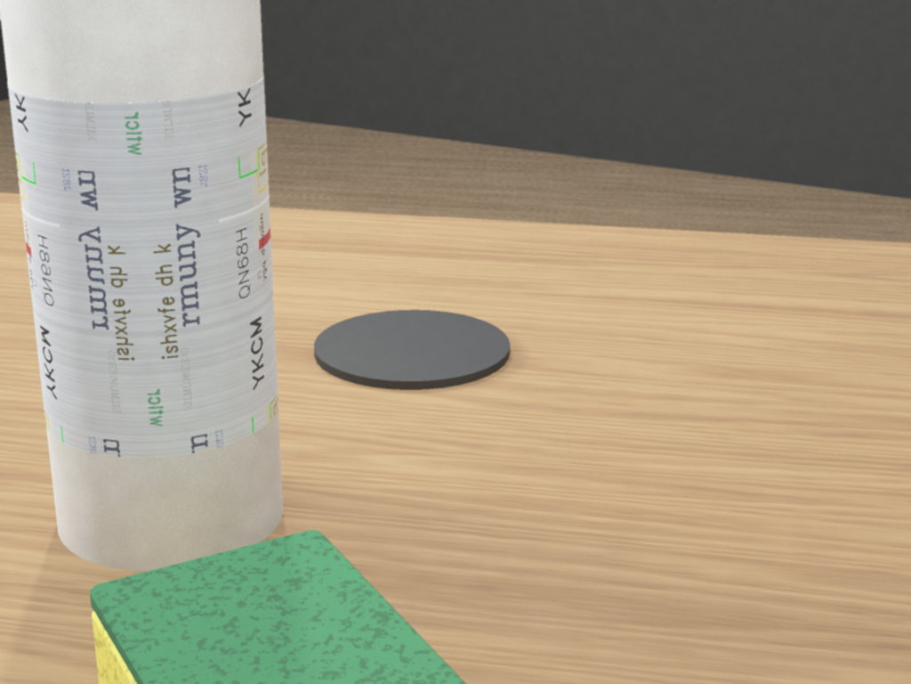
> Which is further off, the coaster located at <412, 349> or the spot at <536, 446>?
Farther: the coaster located at <412, 349>
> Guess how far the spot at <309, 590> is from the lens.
37.6 centimetres, roughly.
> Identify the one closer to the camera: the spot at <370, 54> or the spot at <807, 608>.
The spot at <807, 608> is in front.
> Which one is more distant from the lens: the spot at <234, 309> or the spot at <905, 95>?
That's the spot at <905, 95>.
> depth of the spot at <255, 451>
I'd estimate 45.6 centimetres.
